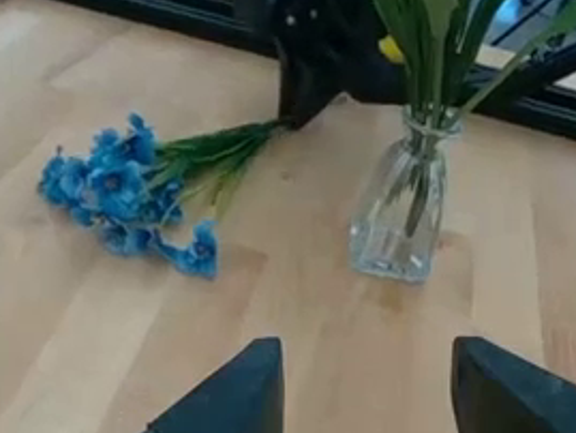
**Question:** I'm trying to figure out how much farther back the point at column 133, row 88 is than the blue spray at column 125, row 187. Any idea? Measure in metres.
**Answer:** About 0.165 m

**Question:** Calculate the distance from the blue spray at column 125, row 187 to the point at column 11, row 35. Measure in metres.
**Answer:** About 0.291 m

**Question:** Find the depth of the point at column 11, row 35. Measure in metres.
**Answer:** About 0.643 m

**Question:** Could you tell me how far apart the point at column 555, row 314 and the point at column 105, row 54 really are? Measure in metres.
**Answer:** About 0.446 m

**Question:** Distance of the point at column 555, row 314 from the lens? Measure in metres.
**Answer:** About 0.469 m

**Question:** Tell me the distance from the camera to the point at column 356, row 3. Measure in metres.
**Answer:** About 0.512 m

